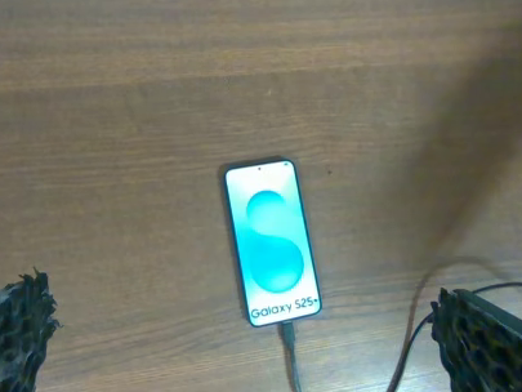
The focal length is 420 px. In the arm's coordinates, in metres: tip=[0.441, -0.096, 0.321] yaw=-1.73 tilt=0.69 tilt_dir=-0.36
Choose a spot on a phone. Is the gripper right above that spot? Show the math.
Phone: pixel (277, 268)
Going straight down, the gripper lands at: (194, 264)
Gap right in the image ~ 0.083 m
Gap up in the image ~ -0.004 m
Image right, in the arm's axes = (cos(yaw), sin(yaw)) = (cos(-1.73), sin(-1.73)) = (-0.159, -0.987)
Image up, in the arm's axes = (-sin(yaw), cos(yaw)) = (0.987, -0.159)
Move = gap right * image right + gap up * image up = 0.083 * (-0.159, -0.987) + (-0.004) * (0.987, -0.159) = (-0.017, -0.081) m
Goal = tip + move = (0.441, -0.096) + (-0.017, -0.081) = (0.424, -0.177) m
Length of the move = sqrt((-0.017)**2 + (-0.081)**2) = 0.083 m
Lined up (within 0.02 m)? 0.083 >= 0.02, so no
